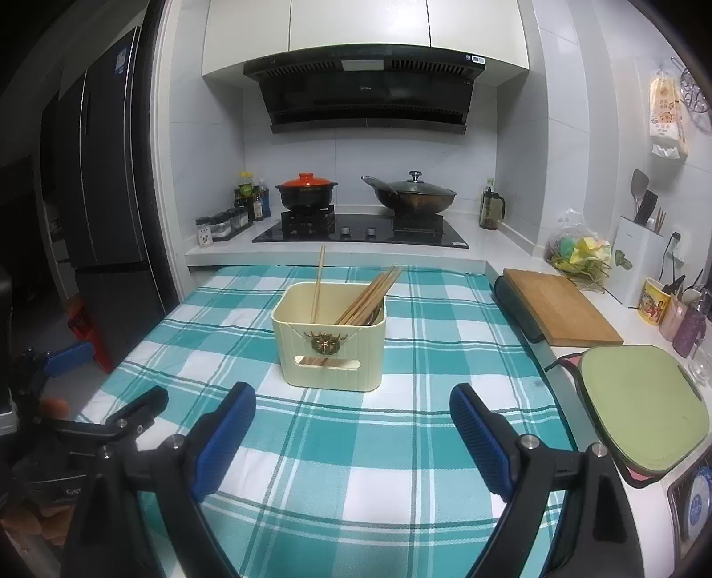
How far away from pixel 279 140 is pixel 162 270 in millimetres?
833

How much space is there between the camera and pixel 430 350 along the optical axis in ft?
1.612

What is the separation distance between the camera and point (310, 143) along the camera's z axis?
1.143 m

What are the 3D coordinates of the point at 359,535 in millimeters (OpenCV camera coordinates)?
(8, 247, 220)

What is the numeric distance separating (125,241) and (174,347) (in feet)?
2.312

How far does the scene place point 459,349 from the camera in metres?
0.490

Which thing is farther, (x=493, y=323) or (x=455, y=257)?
(x=455, y=257)

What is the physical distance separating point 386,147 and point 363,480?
4.198 feet

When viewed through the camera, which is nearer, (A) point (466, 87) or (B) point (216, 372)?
(B) point (216, 372)

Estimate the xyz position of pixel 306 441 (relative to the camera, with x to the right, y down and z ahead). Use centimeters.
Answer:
(-6.0, 18.0, 33.3)

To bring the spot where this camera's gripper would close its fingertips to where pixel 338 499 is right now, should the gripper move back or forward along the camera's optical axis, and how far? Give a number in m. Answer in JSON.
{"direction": "forward", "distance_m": 0.131}

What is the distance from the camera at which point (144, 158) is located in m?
0.607

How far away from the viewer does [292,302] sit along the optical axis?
45.6cm

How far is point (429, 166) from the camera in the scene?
3.726ft

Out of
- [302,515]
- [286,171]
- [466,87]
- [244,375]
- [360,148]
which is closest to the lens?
[302,515]

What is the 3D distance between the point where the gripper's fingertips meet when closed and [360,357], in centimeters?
24.9

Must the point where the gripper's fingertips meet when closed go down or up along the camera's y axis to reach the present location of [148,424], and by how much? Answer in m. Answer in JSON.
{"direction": "down", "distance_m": 0.033}

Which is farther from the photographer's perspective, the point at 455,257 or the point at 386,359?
the point at 455,257

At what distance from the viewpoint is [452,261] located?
769 millimetres

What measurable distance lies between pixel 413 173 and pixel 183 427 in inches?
41.03

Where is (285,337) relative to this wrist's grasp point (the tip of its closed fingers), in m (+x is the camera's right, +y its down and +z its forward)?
(-0.094, 0.006, 0.244)

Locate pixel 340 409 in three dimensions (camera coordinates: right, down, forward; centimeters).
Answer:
(-1.7, 15.0, 38.3)

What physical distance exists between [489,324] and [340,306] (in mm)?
341

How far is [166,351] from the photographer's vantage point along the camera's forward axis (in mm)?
480

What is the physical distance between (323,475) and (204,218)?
92.8 cm

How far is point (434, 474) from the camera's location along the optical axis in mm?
283

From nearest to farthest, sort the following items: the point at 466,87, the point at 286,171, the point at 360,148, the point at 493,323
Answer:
1. the point at 493,323
2. the point at 466,87
3. the point at 360,148
4. the point at 286,171
